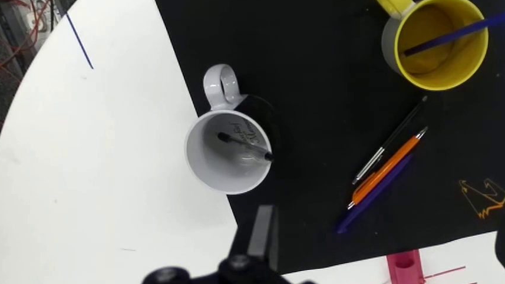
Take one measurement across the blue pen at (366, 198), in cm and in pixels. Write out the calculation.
Real span ≈ 13.6 cm
Endpoints: (336, 232), (409, 154)
Span in pixels = √((409 - 336)² + (232 - 154)²) = 107 px
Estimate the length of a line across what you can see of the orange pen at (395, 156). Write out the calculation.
Real span ≈ 13.4 cm
Endpoints: (349, 204), (426, 126)
Span in pixels = √((426 - 349)² + (204 - 126)²) = 110 px
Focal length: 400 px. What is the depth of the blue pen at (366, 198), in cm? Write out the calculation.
Distance from the camera = focal length × real span / span in pixels = 400 × 13.6 / 107 = 50.8 cm
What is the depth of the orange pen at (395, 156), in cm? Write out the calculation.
Distance from the camera = focal length × real span / span in pixels = 400 × 13.4 / 110 = 48.7 cm
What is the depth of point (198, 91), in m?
0.482
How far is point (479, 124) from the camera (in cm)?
47.7
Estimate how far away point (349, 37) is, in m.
0.452
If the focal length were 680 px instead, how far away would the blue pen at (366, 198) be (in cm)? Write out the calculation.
Distance from the camera = focal length × real span / span in pixels = 680 × 13.6 / 107 = 86.4 cm
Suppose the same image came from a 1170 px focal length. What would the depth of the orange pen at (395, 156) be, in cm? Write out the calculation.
Distance from the camera = focal length × real span / span in pixels = 1170 × 13.4 / 110 = 142.5 cm
